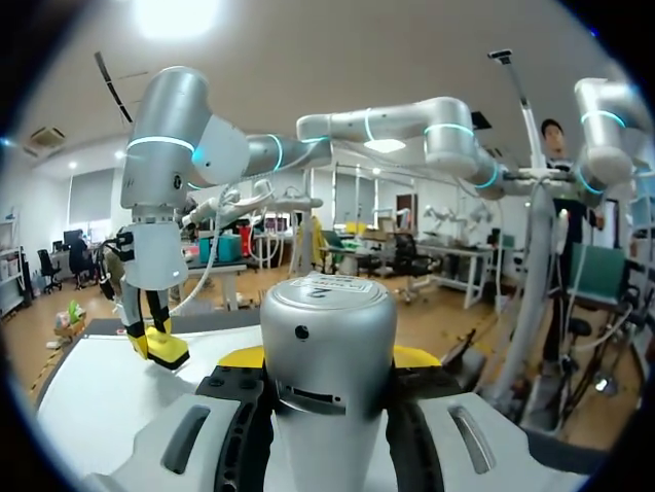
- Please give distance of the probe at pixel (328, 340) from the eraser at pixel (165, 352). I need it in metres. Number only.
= 0.30
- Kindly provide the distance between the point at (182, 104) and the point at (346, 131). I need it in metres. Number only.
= 0.44
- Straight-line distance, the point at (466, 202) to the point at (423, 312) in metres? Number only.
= 2.44
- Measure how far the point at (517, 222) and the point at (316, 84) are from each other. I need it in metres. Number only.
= 4.10
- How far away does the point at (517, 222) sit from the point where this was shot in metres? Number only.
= 2.95
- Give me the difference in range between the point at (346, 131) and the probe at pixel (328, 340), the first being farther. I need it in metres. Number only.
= 0.47
